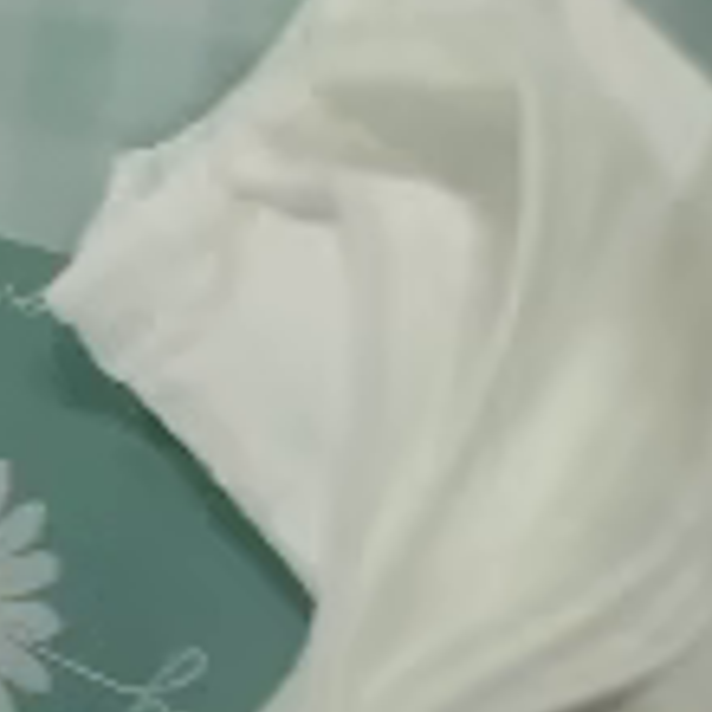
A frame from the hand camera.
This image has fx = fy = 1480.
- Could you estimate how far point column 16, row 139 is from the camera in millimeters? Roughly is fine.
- It's roughly 491 mm from the lens.
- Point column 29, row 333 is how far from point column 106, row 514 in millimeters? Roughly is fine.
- Close to 66 mm.
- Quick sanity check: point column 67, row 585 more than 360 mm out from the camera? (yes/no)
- Yes.
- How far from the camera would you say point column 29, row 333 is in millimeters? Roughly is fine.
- Roughly 475 mm from the viewpoint.
